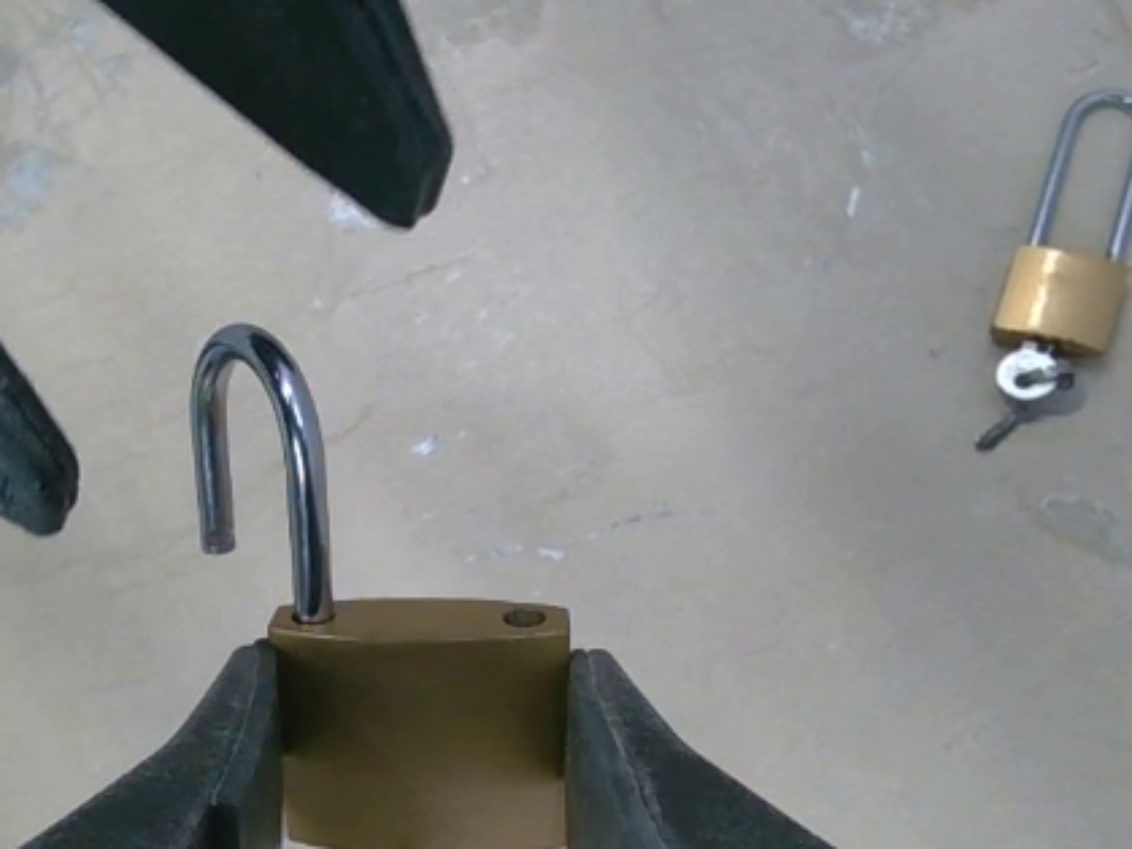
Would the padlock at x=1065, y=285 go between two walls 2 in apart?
yes
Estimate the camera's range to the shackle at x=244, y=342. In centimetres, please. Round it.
14 cm.
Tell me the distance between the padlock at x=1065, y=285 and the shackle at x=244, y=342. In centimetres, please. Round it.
About 27 cm, straight-line.
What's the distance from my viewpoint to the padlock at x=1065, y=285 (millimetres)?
The camera is 323 mm from the padlock at x=1065, y=285.
